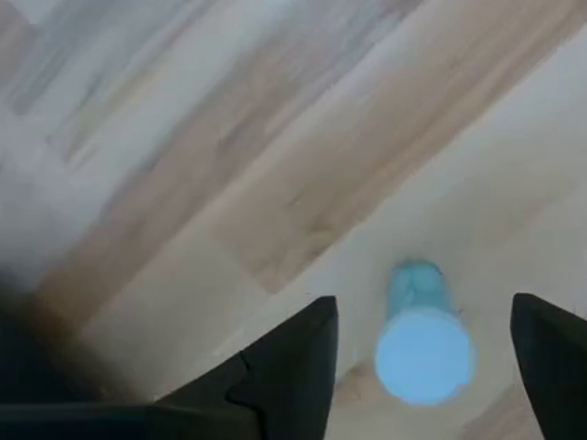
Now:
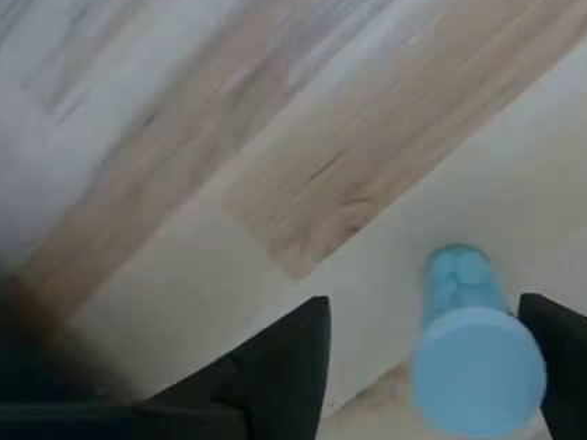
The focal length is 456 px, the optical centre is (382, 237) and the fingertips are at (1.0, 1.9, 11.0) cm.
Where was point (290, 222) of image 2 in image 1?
[265, 247]
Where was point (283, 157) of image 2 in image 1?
[259, 195]
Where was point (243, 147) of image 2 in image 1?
[226, 188]
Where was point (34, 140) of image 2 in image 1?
[53, 185]
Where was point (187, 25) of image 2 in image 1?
[183, 91]
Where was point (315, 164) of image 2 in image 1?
[285, 201]
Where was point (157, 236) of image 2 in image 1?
[154, 261]
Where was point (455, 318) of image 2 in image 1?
[404, 319]
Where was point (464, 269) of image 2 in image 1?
[419, 280]
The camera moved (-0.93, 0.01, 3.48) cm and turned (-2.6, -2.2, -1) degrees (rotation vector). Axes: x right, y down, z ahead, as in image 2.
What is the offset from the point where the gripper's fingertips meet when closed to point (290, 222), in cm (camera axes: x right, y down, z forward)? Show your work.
Same point in image 1: (265, 247)
Lens distortion: small
Corrected for the turn = (265, 247) rotated by (2.6, 2.2, 1) degrees = (284, 224)
Shift in x = 284 - 290 = -6 px, too small to triangulate
Estimated depth: about 14.7 cm
Right of the camera = (x - centre x) * depth / focal length = (290 - 382) * 14.7 / 456 = -3.0 cm
Down from the camera = (y - centre y) * depth / focal length = (222 - 237) * 14.7 / 456 = -0.5 cm
From the fingertips = (right, down, depth) - fingertips = (-3.0, -0.5, 14.7) - (1.0, 1.9, 11.0) = (-4.0, -2.4, 3.7) cm
Between the fingers? no
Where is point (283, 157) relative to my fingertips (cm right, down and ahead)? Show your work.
Same point in image 1: (259, 195)
Lens distortion: small
Corrected for the turn = (259, 195) rotated by (2.6, 2.2, 1) degrees = (278, 173)
Shift in y = 173 - 157 = 16 px
Pixels from centre = 173 - 237 = -64 px
Depth = (focal length * move down - pixels from centre * move ahead) / shift = (456 * 0.01 - (-64) * 3.48) / 16 = (4.56 - (-222.72)) / 16 = 227.28 / 16 = 14.2 cm
Right of the camera = (x - centre x) * depth / focal length = (283 - 382) * 14.2 / 456 = -3.1 cm
Down from the camera = (y - centre y) * depth / focal length = (157 - 237) * 14.2 / 456 = -2.5 cm
From the fingertips = (right, down, depth) - fingertips = (-3.1, -2.5, 14.2) - (1.0, 1.9, 11.0) = (-4.1, -4.4, 3.2) cm
Between the fingers? no
